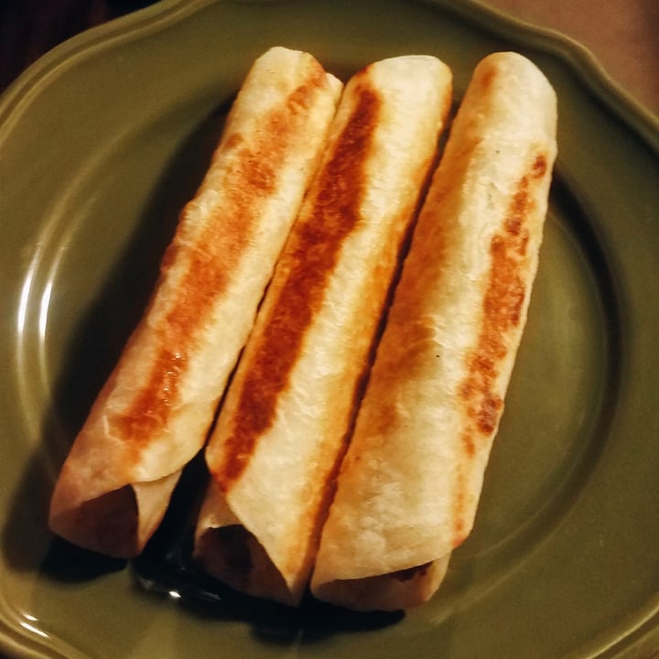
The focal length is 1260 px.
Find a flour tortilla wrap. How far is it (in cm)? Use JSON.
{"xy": [444, 351], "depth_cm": 36.2}
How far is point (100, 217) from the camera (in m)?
0.421
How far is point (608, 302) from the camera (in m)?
0.411
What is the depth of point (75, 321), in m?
0.401
